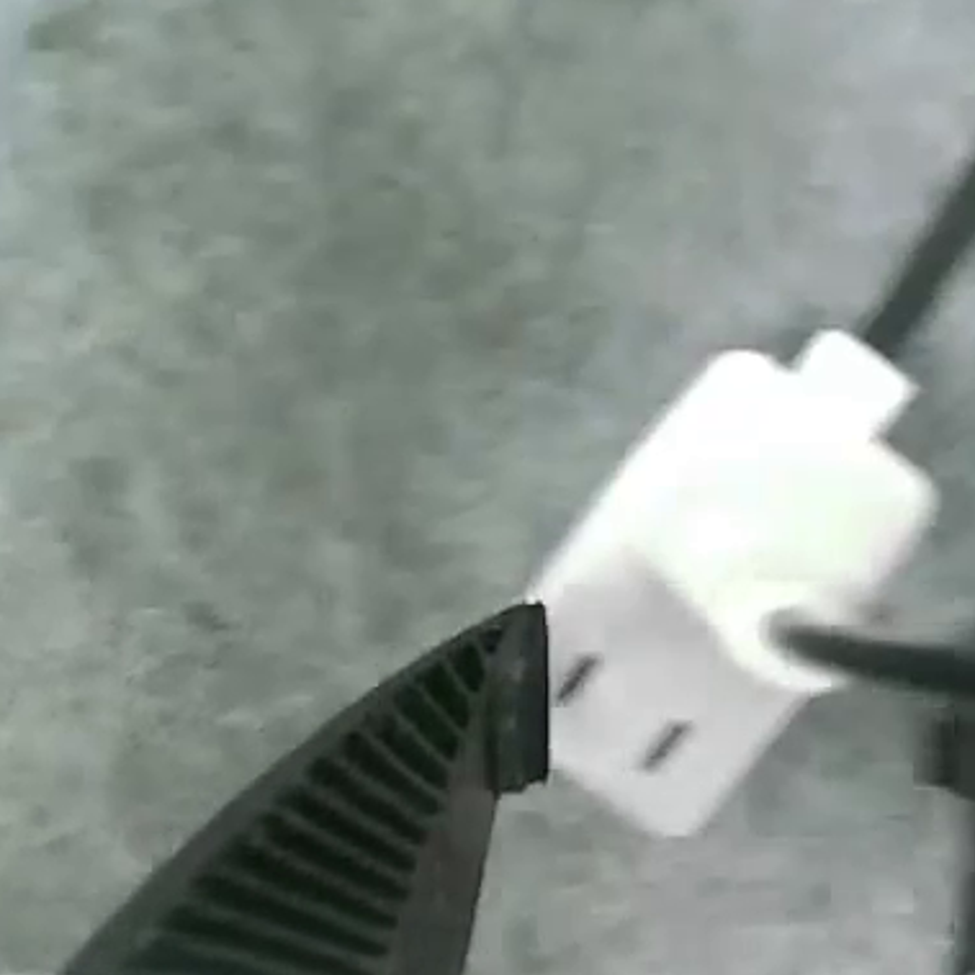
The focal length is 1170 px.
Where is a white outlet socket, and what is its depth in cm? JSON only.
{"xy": [742, 526], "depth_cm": 14.1}
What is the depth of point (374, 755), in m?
0.104
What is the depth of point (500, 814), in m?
0.158
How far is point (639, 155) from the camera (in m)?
0.145
